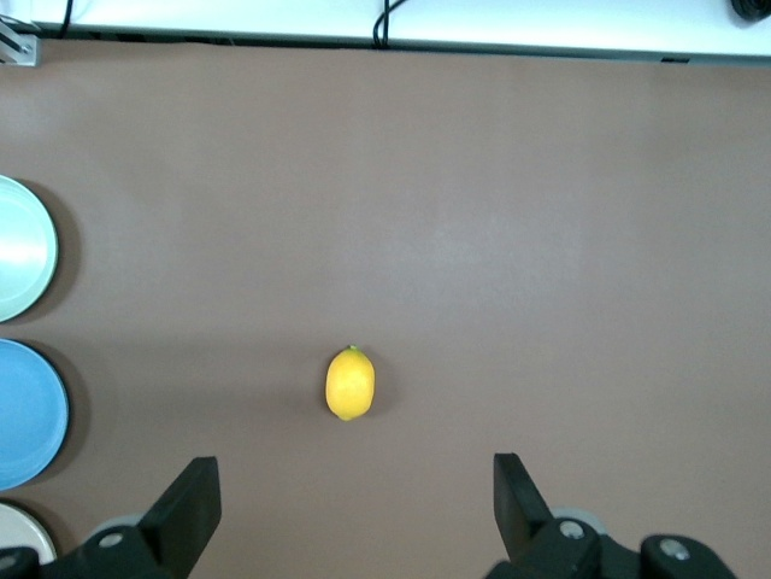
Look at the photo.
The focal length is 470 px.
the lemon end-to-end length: 90 millimeters
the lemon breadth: 63 millimeters
